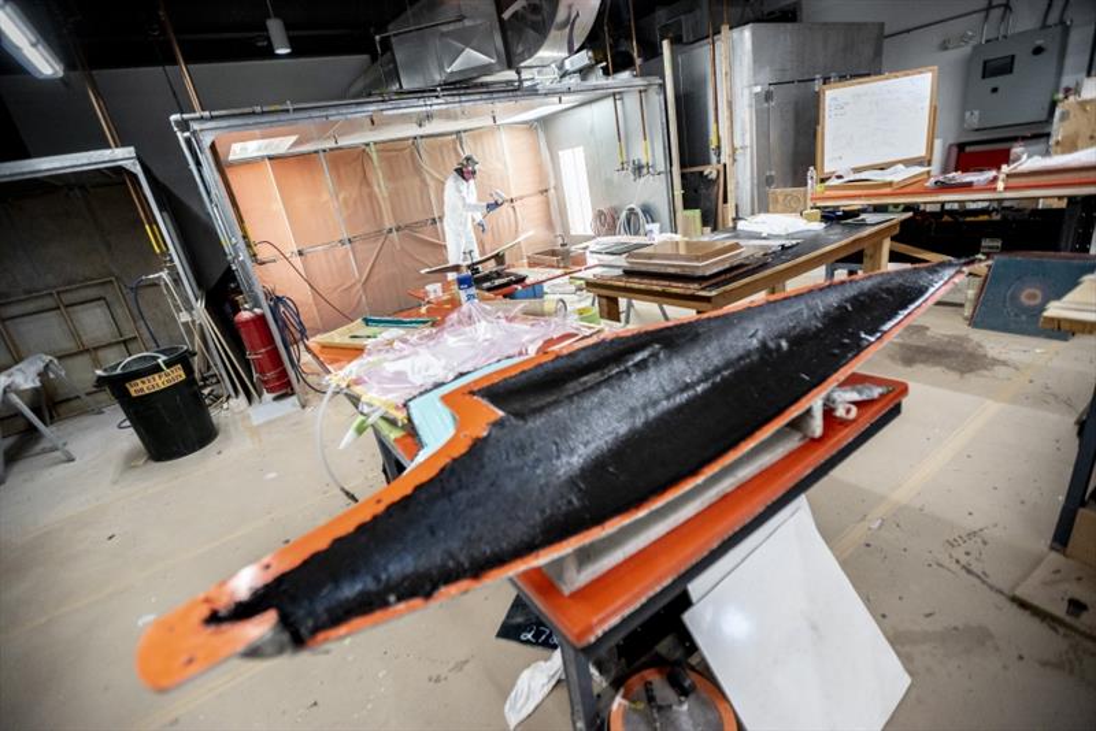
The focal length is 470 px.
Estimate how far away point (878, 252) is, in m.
2.928
